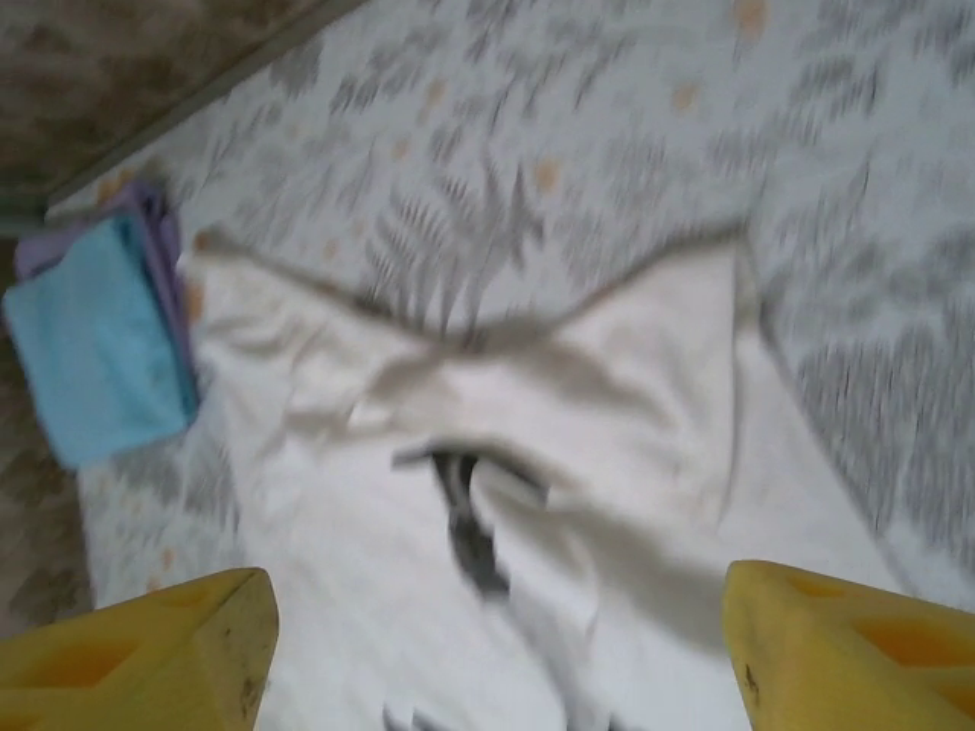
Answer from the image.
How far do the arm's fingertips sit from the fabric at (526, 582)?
0.265 metres.
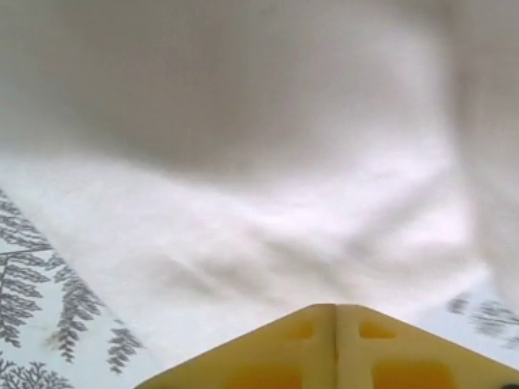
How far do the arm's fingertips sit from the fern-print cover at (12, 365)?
0.086 metres.
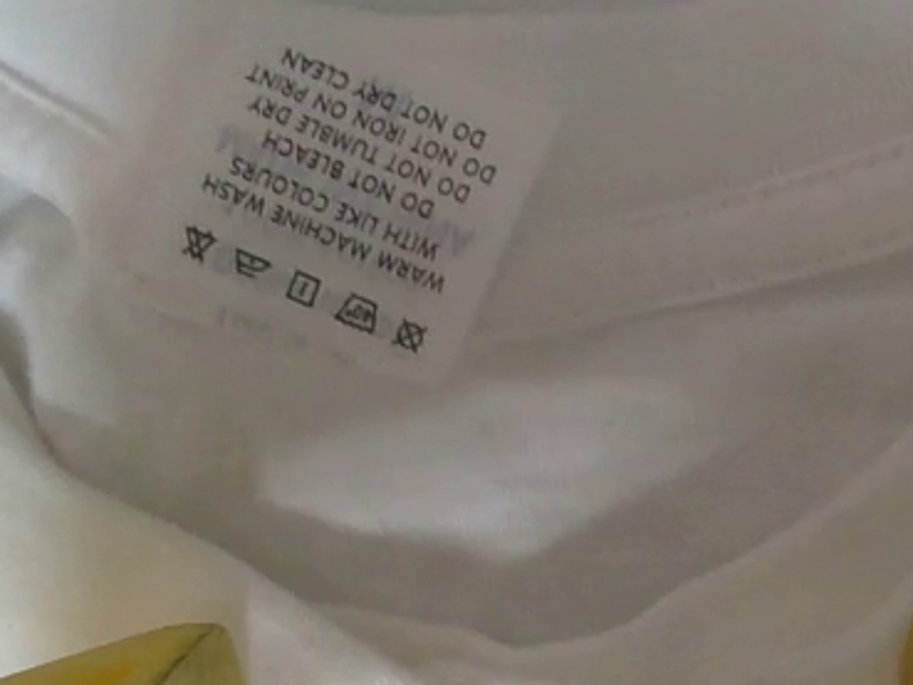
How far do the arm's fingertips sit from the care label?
0.053 metres.
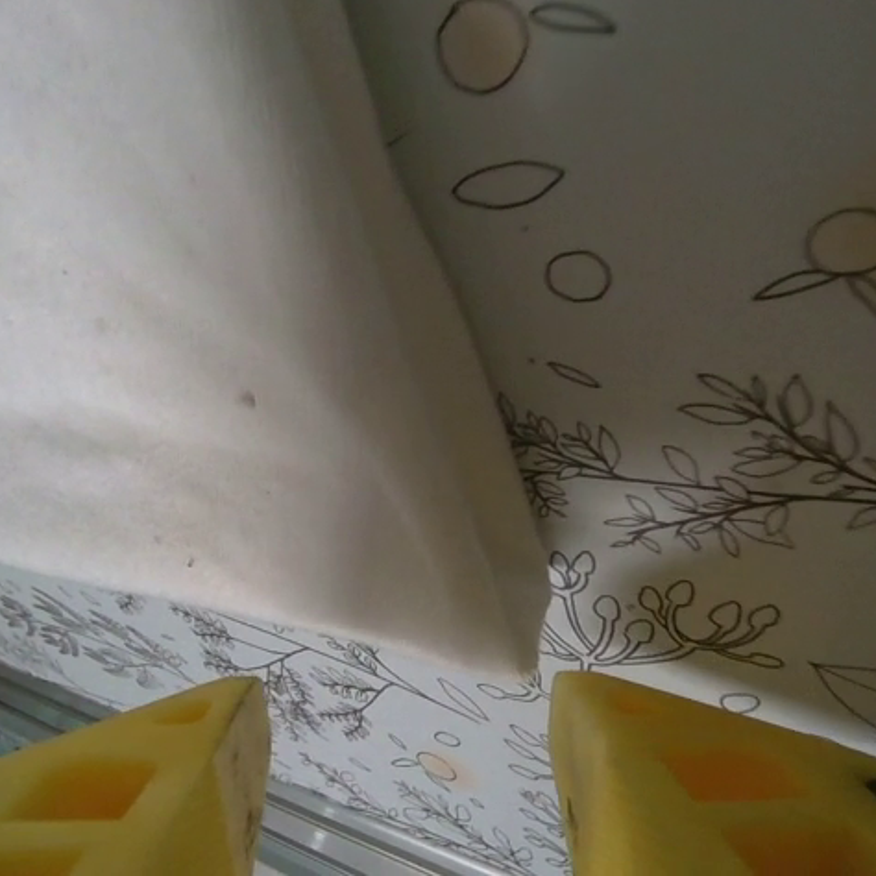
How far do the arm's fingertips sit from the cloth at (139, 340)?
0.059 metres.
